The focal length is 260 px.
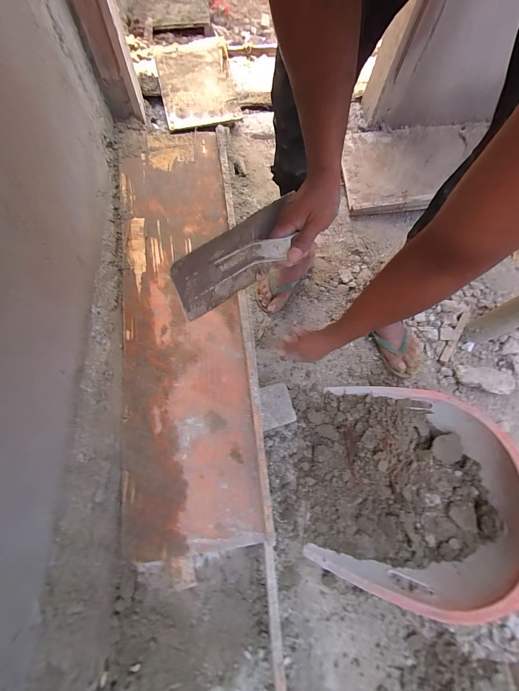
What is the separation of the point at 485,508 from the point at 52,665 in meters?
0.81

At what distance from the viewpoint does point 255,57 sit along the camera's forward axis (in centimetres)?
102.4

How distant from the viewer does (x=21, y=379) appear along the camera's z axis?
407 mm

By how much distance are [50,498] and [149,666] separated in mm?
363

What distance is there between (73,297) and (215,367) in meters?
0.33

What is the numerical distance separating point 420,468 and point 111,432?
27.59 inches

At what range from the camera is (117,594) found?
510mm

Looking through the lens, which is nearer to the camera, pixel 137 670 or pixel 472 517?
pixel 137 670

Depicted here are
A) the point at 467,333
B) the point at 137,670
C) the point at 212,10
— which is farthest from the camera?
the point at 212,10

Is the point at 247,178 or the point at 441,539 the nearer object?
the point at 441,539

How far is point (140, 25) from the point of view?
1049mm

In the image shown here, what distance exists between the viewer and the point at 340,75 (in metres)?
0.32

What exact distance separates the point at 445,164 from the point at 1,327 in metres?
1.27

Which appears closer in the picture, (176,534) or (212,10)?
(176,534)

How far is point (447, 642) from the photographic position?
1.763ft

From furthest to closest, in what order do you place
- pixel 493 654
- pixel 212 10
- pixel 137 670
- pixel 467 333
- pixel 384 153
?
1. pixel 212 10
2. pixel 384 153
3. pixel 467 333
4. pixel 493 654
5. pixel 137 670

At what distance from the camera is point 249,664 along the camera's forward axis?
1.625 feet

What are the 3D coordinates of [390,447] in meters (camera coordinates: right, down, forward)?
(0.308, 0.240, 0.609)

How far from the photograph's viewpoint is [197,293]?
0.33 m

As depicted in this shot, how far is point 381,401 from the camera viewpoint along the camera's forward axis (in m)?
0.66

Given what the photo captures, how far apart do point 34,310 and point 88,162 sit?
44.4 centimetres

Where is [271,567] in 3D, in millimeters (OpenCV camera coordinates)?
(25, 449, 526)

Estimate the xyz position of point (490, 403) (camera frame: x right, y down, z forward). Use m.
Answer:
(0.646, 0.163, 0.727)
